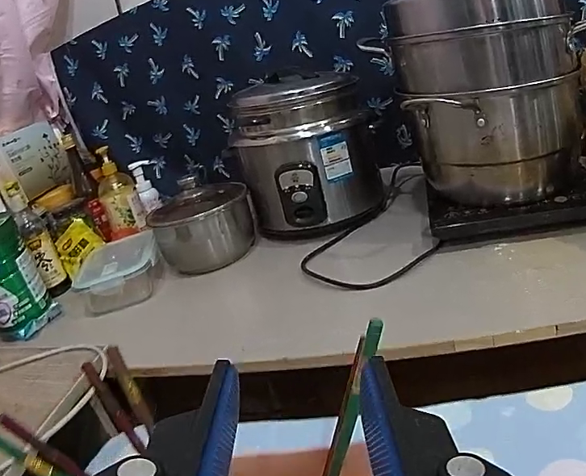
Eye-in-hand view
- Depth-wise, which is further back, the spot at pixel column 23, row 389 or the spot at pixel column 186, row 78?
= spot at pixel column 186, row 78
- Camera-to-spot at pixel column 197, row 58 range (cm)? Round it. Digits only.
= 105
- Compute the depth of the spot at pixel column 568, row 259 in camera coordinates. Give it in cm. Round it. Digits only.
= 59
- What distance is the spot at pixel column 577, row 122 from the camera at (cm)? Round it. Digits only.
= 64
- Depth to the spot at pixel column 571, row 367, please. Give it in cm. Round it. Digits only.
= 61
